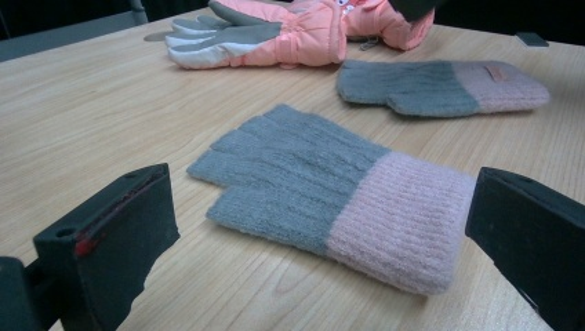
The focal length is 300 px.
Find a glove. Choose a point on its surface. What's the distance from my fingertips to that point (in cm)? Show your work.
Where the fingertips would meet: pixel (318, 185), depth ≈ 11.4 cm
Glove: pixel (338, 196), depth ≈ 15.6 cm
Ahead = object depth - fingertip depth = 15.6 - 11.4 = 4.2 cm
Right of the fingertips ≈ 1.4 cm
Down from the fingertips ≈ 0.8 cm
Distance = √(ahead² + right² + down²) = √(4.2² + 1.4² + 0.8²) = 4.5 cm
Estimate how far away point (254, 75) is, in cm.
31.2
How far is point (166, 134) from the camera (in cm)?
23.3
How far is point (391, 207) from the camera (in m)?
0.14
